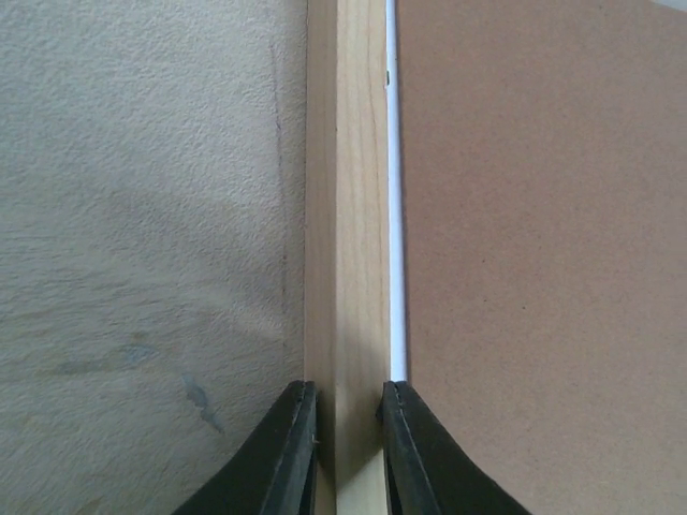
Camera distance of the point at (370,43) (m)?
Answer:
around 0.103 metres
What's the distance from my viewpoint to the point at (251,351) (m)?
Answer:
around 0.095 metres
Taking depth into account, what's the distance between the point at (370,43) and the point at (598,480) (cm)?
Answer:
around 16.2 centimetres
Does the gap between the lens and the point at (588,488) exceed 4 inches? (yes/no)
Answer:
yes
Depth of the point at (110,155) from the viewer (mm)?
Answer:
around 83 millimetres
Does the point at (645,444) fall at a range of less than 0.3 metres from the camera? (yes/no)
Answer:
yes
